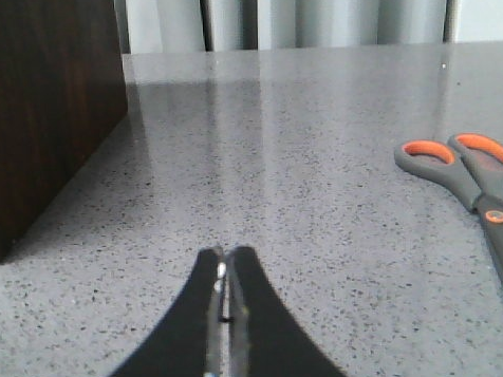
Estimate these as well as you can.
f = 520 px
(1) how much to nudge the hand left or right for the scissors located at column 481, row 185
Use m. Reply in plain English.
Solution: Best guess: 0.158 meters right.
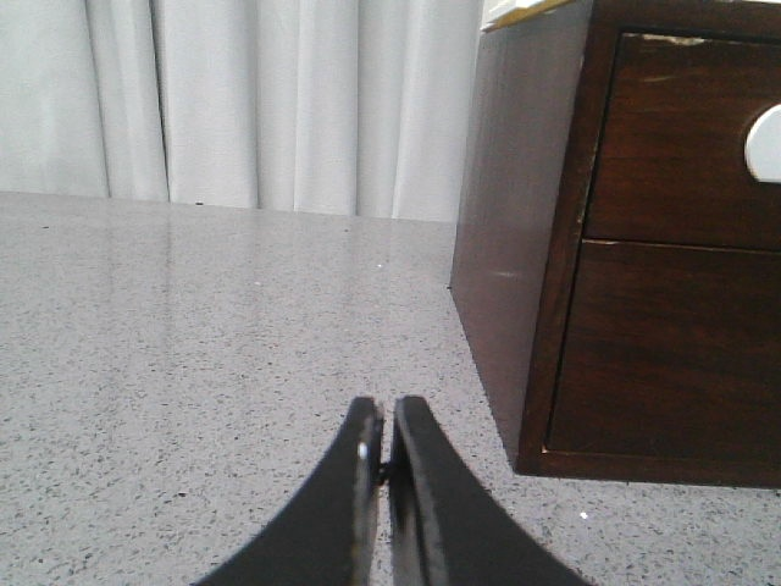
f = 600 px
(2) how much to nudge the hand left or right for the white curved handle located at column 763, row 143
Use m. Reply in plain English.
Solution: Best guess: 0.147 meters right.
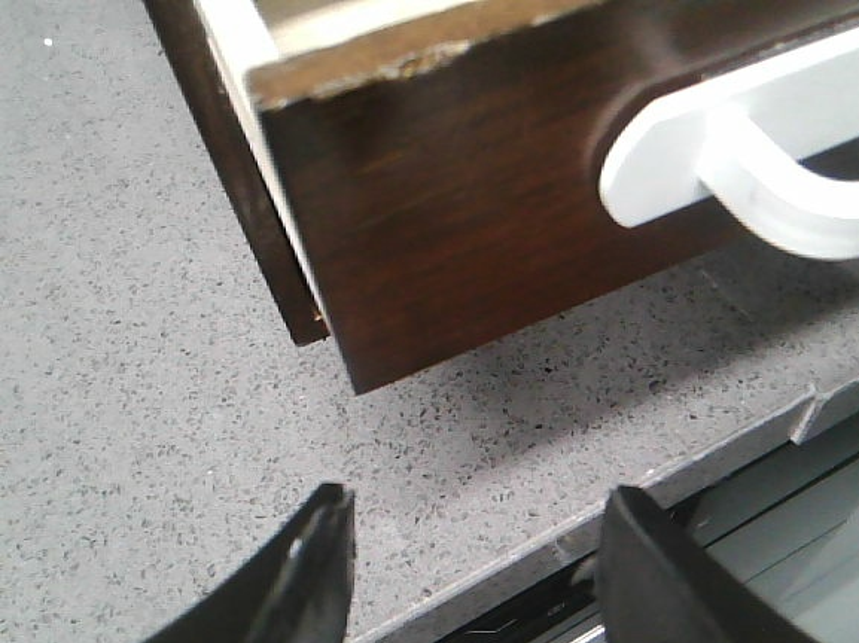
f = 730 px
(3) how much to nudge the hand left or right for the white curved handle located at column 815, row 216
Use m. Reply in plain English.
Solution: Best guess: 0.058 meters right.
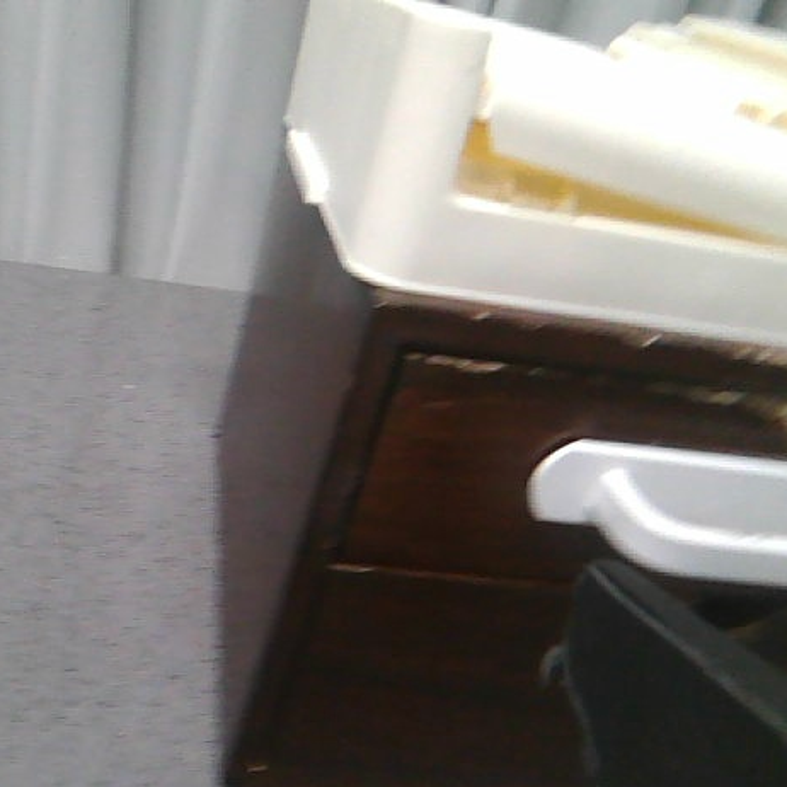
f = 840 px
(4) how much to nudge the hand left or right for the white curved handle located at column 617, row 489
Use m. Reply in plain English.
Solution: Best guess: 0.108 meters right.
